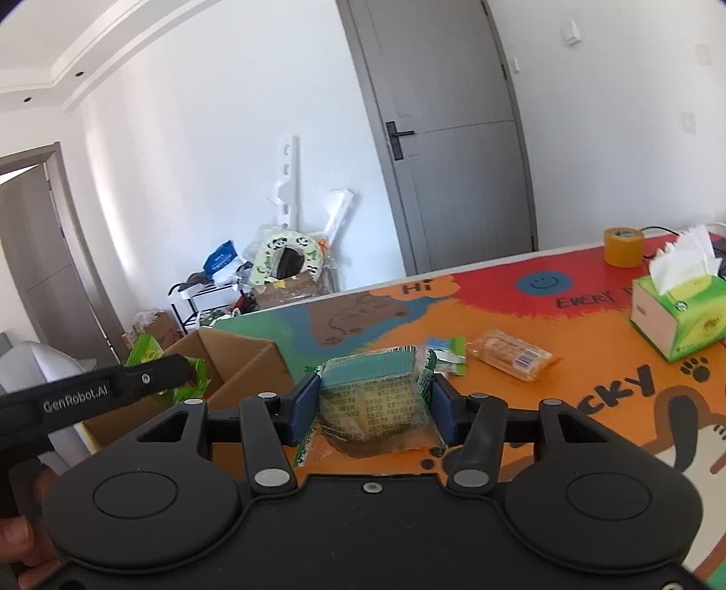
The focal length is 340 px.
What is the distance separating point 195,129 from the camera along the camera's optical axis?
174.2 centimetres

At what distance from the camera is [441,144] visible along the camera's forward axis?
5.722ft

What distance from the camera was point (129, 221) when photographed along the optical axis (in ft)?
6.678

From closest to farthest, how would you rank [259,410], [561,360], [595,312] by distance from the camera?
[259,410]
[561,360]
[595,312]

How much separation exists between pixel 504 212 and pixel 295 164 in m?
1.261

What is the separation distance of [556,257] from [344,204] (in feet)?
4.719

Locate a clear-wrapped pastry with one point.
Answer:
(376, 408)

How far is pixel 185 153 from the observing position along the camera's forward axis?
1.812 meters

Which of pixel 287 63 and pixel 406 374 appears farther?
pixel 287 63

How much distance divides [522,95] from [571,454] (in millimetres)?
1963

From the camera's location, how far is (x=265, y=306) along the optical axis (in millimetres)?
1868

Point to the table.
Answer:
(590, 408)

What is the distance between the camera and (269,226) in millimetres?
1776

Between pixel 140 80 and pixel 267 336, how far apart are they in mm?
2368

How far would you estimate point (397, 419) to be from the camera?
11.9 centimetres

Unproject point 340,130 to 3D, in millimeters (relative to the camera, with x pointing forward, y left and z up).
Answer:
(1741, 181, 952)

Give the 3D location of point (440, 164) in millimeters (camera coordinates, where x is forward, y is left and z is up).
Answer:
(1796, -388, 764)

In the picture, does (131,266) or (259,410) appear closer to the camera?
(259,410)

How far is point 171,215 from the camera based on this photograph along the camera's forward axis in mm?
1997
